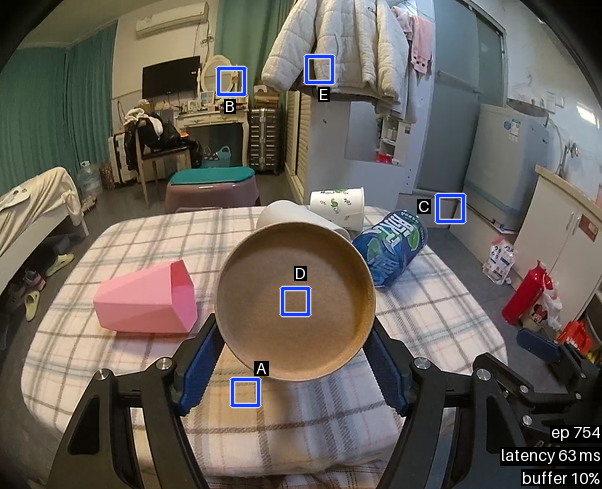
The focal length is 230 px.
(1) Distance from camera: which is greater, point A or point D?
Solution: point A
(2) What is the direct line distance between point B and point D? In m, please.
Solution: 2.71 meters
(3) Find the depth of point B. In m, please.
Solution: 1.90 meters
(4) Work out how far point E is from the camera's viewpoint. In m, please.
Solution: 0.70 meters
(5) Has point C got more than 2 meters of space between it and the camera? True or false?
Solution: false
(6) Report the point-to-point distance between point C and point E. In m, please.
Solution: 1.40 meters
